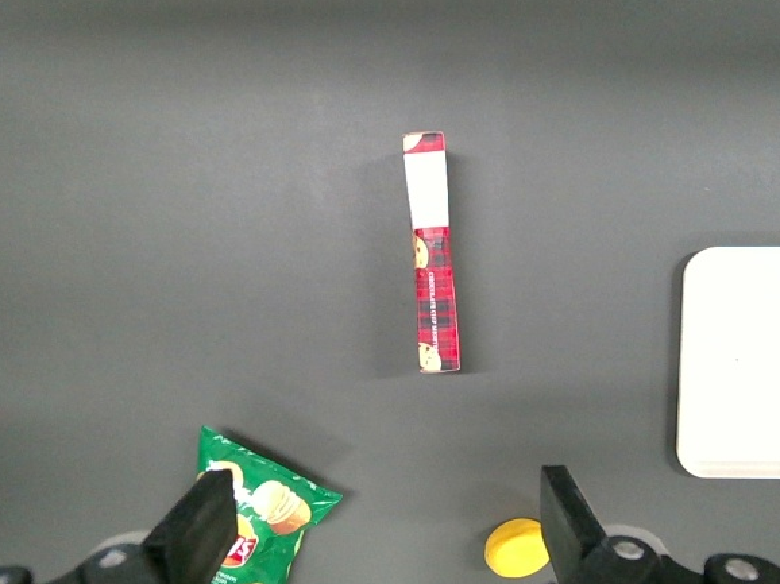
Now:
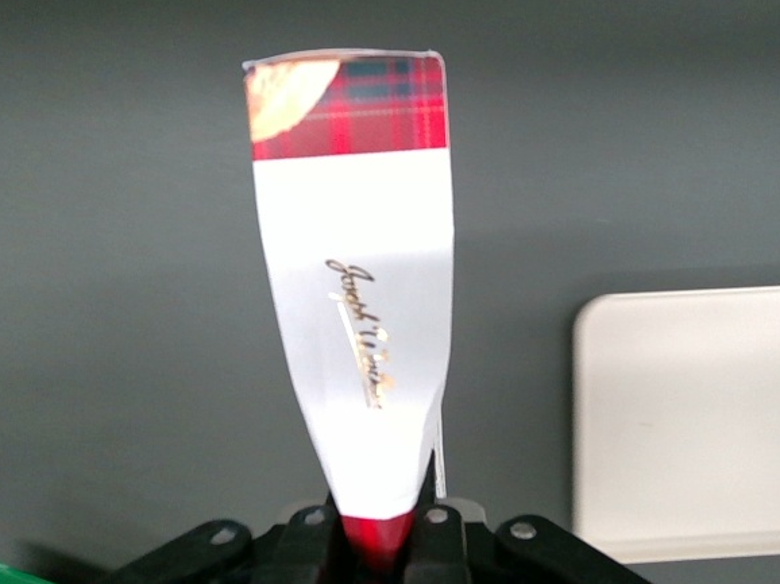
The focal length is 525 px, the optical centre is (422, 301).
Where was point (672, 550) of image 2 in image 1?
[755, 469]
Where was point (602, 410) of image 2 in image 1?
[701, 342]
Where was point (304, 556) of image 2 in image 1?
on the gripper
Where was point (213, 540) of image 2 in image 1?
on the gripper
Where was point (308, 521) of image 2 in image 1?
on the gripper
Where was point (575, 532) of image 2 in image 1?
[672, 444]
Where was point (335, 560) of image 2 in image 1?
on the gripper
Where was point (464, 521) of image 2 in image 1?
on the gripper
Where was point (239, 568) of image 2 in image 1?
on the gripper
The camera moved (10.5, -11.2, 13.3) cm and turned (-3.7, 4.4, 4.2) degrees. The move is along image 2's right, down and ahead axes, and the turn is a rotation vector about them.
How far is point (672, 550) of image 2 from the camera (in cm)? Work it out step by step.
Same point in image 1: (755, 469)
Lens distortion: small
Corrected for the turn = (755, 469) rotated by (3.7, -4.4, -4.2) degrees = (706, 404)
Parallax in y = 404 - 550 = -146 px
Pixels from centre = 404 - 301 = 103 px
Depth = (focal length * move down - pixels from centre * move ahead) / parallax = (525 * (-11.2) - 103 * 13.3) / (-146) = (-5880 - 1369.9) / (-146) = -7249.9 / (-146) = 49.7 cm
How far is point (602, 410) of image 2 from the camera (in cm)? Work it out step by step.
Same point in image 1: (701, 342)
Lens distortion: small
Corrected for the turn = (701, 342) rotated by (3.7, -4.4, -4.2) degrees = (652, 289)
Parallax in y = 289 - 410 = -121 px
Pixels from centre = 289 - 301 = -12 px
Depth = (focal length * move down - pixels from centre * move ahead) / parallax = (525 * (-11.2) - (-12) * 13.3) / (-121) = (-5880 - (-159.6)) / (-121) = -5720.4 / (-121) = 47.3 cm
